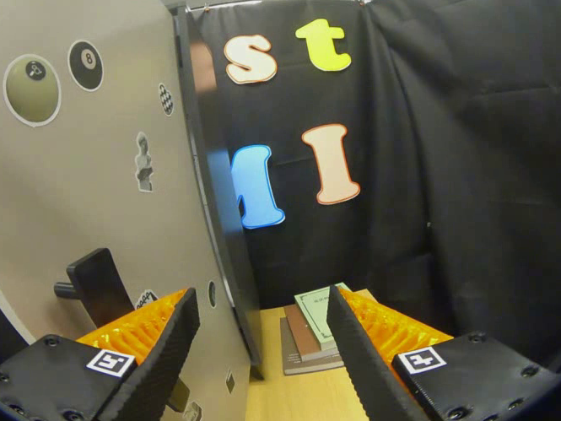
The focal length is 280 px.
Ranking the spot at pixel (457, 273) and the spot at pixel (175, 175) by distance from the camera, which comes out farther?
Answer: spot at pixel (457, 273)
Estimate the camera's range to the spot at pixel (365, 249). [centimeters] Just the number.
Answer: 93.5
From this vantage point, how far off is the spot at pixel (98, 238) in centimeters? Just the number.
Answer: 15.4
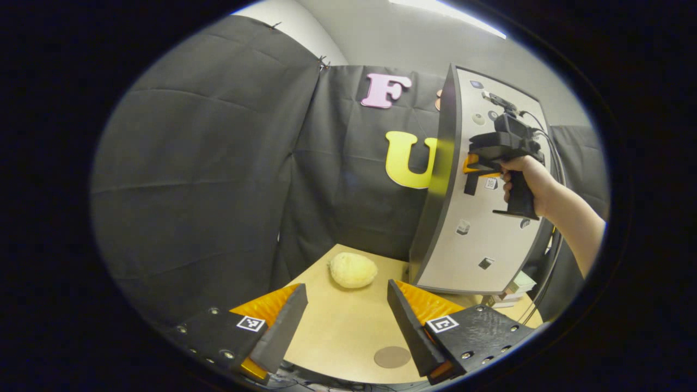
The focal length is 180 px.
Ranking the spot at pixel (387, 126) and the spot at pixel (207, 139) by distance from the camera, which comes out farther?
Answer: spot at pixel (387, 126)
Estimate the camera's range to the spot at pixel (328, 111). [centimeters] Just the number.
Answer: 92.1
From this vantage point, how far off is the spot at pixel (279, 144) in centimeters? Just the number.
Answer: 82.0
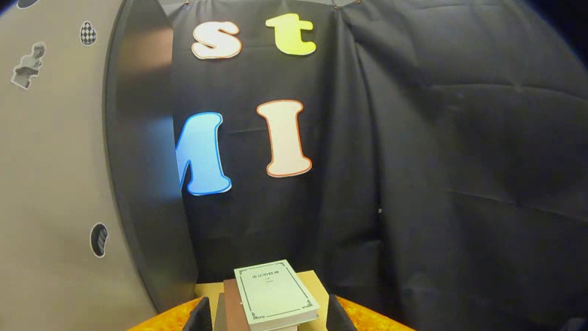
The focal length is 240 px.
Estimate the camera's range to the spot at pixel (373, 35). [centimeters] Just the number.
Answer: 72.2
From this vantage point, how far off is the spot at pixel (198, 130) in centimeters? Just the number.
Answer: 67.6
